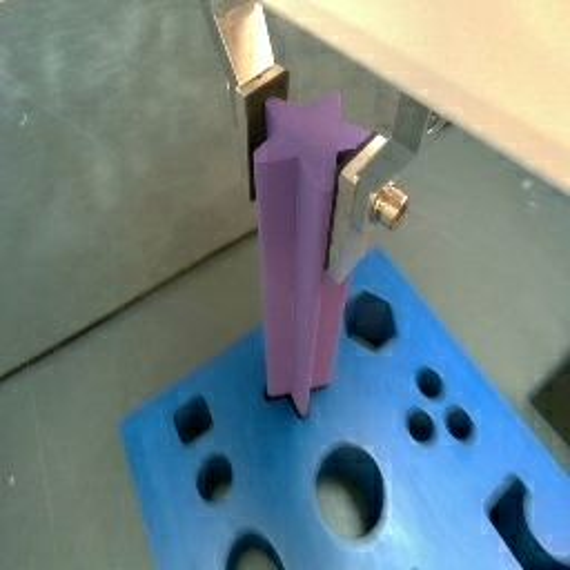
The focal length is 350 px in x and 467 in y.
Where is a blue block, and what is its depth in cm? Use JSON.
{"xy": [446, 475], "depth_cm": 21.4}
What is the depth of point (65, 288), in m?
0.305
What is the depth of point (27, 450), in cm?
26.8
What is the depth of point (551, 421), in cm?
28.0
